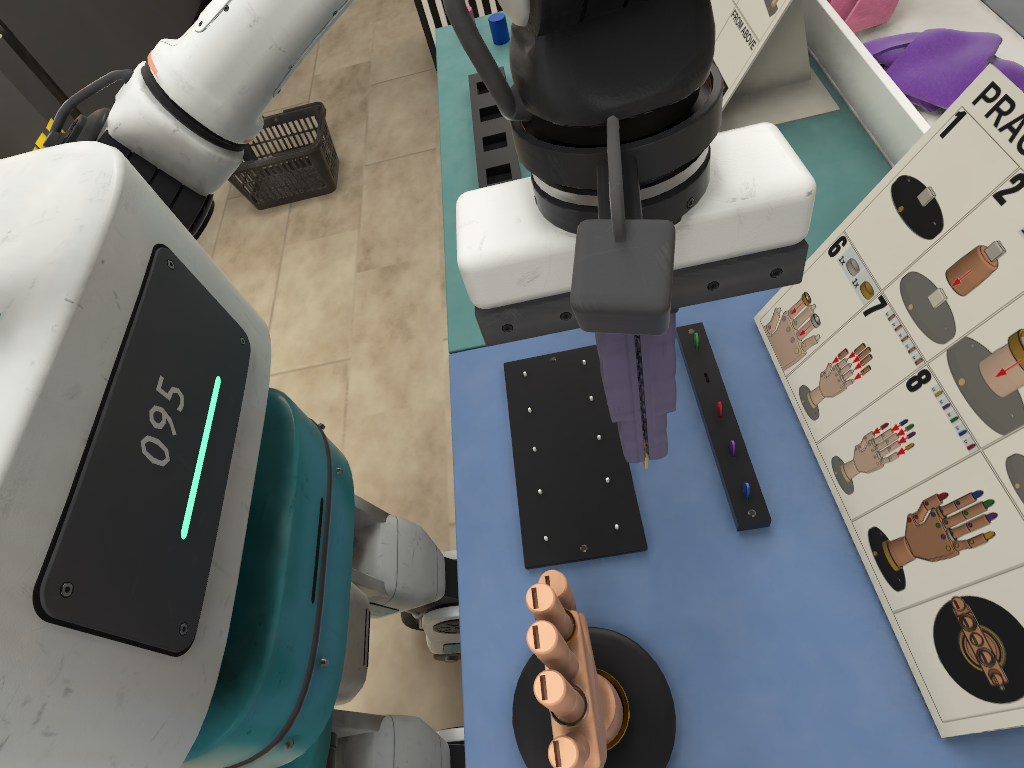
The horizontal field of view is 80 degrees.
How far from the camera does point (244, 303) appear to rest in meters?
0.431

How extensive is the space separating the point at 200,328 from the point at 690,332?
1.675 ft

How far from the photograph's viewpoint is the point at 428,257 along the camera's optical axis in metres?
2.134

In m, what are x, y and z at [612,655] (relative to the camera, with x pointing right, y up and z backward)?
(0.086, -0.234, -0.527)

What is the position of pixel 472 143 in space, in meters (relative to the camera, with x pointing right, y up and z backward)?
(-0.065, 0.394, -1.004)

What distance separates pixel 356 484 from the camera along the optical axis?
169.2 cm

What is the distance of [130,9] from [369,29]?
112.6 centimetres

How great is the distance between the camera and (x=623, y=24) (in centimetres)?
17.0

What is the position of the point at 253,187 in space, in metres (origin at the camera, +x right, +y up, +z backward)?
(-1.005, 0.764, -2.384)

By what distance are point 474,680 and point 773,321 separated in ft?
1.569

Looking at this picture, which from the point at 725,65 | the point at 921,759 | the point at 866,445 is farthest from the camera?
the point at 725,65

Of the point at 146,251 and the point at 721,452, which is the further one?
the point at 721,452

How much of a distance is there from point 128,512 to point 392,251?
2.000 m

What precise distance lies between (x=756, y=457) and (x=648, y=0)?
0.525m

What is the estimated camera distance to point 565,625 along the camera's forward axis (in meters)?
0.378

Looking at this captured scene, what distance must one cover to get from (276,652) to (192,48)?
39.6 cm

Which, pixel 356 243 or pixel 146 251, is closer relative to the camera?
pixel 146 251

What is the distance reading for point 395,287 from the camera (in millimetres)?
2086

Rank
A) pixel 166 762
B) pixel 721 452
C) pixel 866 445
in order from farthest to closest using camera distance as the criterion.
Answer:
pixel 721 452 → pixel 866 445 → pixel 166 762

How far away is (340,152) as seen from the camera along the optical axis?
260.5cm

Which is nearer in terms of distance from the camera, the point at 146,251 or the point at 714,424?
the point at 146,251

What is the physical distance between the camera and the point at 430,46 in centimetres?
247.9

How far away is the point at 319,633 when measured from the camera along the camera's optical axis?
448 mm
